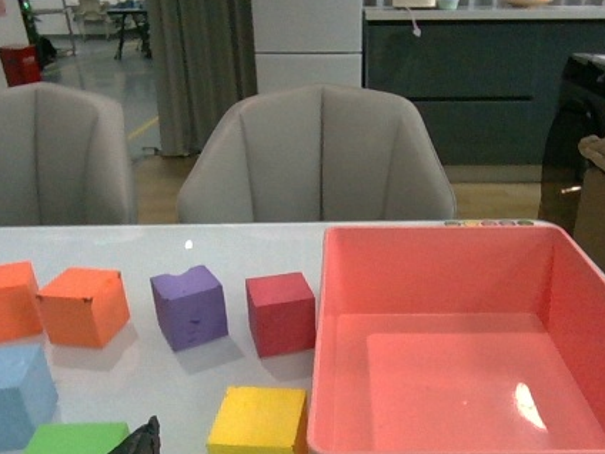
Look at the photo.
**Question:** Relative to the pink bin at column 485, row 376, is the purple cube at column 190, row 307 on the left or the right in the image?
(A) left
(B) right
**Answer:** A

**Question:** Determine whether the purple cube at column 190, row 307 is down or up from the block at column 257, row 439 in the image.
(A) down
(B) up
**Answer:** B

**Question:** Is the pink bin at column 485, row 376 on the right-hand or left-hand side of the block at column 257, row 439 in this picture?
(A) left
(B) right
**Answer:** B

